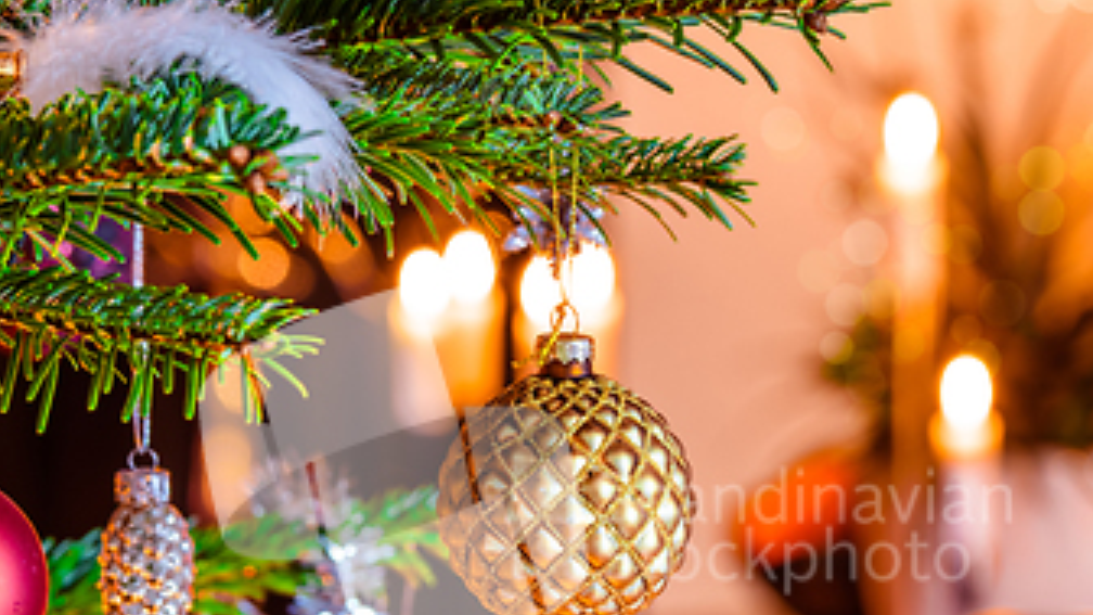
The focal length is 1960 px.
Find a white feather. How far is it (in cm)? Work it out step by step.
Pixel: (213, 53)
Opposite edges: (43, 24), (349, 99)
Apparent size = √((349 - 43)² + (99 - 24)²) = 315 px
Real size ≈ 7.0 cm
Distance = focal length · real size / apparent size = 1960 · 7.0 / 315 = 43.6 cm
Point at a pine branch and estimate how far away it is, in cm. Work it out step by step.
Pixel: (531, 157)
Opposite edges: (362, 148), (746, 183)
Apparent size = √((746 - 362)² + (183 - 148)²) = 386 px
Real size ≈ 9.7 cm
Distance = focal length · real size / apparent size = 1960 · 9.7 / 386 = 49.3 cm
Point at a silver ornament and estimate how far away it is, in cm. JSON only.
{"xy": [148, 567], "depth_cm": 51.8}
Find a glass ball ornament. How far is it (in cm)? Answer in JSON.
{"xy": [567, 499], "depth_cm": 47.3}
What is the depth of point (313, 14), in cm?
46.9
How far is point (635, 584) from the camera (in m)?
0.482
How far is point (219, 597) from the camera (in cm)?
65.5
